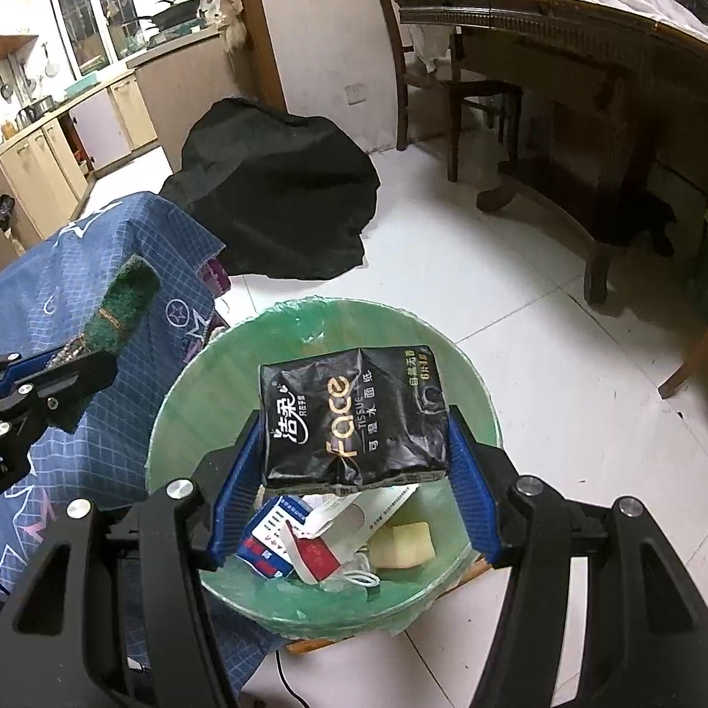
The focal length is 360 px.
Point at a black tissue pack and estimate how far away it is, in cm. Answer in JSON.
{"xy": [351, 420], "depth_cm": 11.0}
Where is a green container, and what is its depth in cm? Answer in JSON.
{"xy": [206, 407], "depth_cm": 28.7}
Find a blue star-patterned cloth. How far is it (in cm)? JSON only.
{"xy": [51, 316], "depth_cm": 30.1}
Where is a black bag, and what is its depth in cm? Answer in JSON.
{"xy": [285, 188], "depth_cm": 110.1}
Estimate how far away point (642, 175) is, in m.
0.760
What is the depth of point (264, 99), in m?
1.296
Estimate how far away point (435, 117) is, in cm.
155.9
